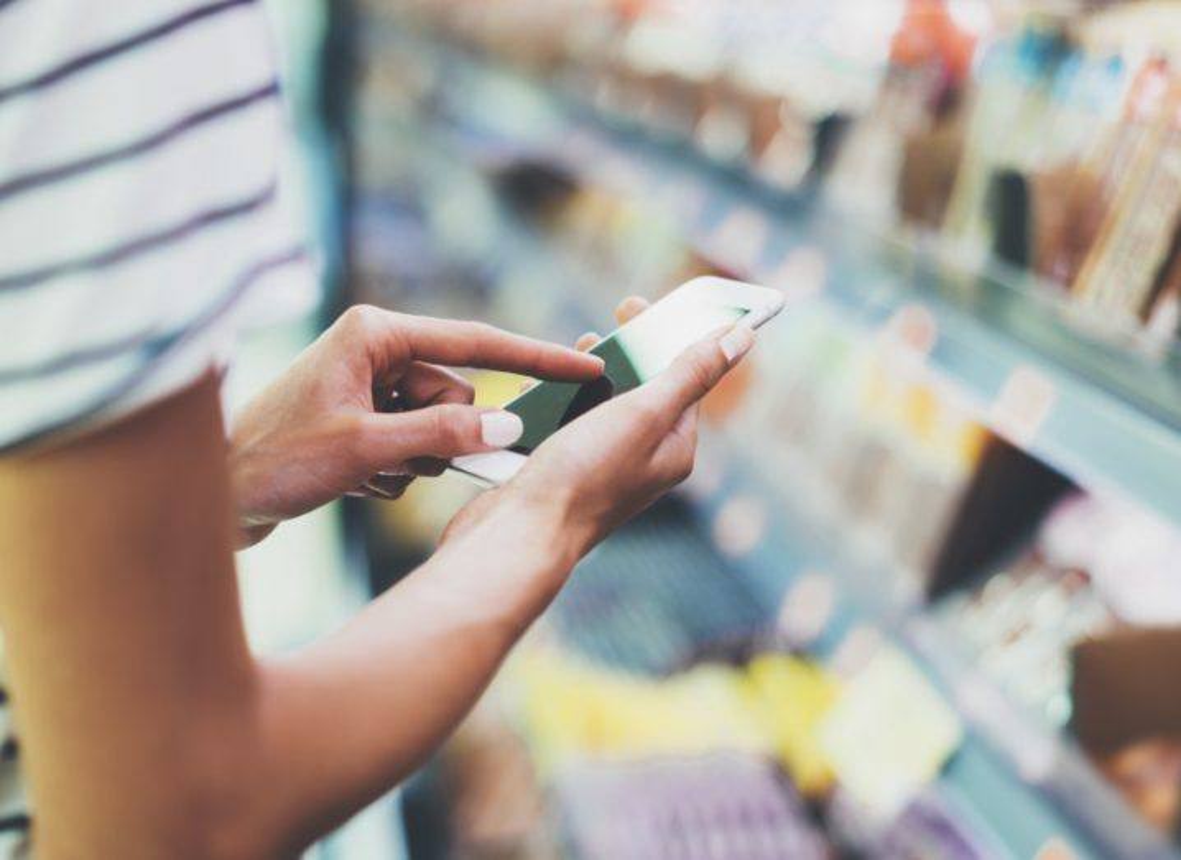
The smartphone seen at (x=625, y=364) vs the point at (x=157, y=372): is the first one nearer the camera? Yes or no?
No.
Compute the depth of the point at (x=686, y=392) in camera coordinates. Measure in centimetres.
Roughly 50.9 centimetres from the viewpoint.
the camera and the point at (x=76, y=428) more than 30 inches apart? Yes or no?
No.
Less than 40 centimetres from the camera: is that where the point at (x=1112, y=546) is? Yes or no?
No.
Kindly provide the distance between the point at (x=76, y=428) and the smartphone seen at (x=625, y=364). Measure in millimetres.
It comes to 239 millimetres.
